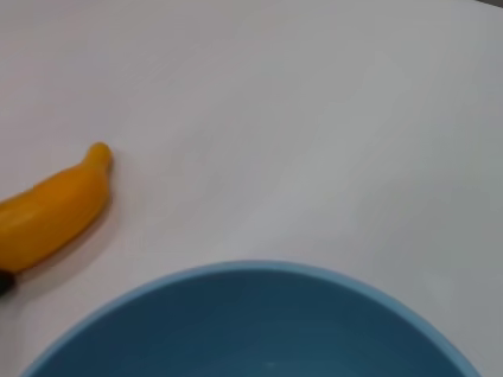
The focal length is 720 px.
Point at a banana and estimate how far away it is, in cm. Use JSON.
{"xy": [46, 216], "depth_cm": 38.4}
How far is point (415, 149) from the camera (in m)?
0.44
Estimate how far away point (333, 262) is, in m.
0.38
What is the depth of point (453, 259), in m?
0.37
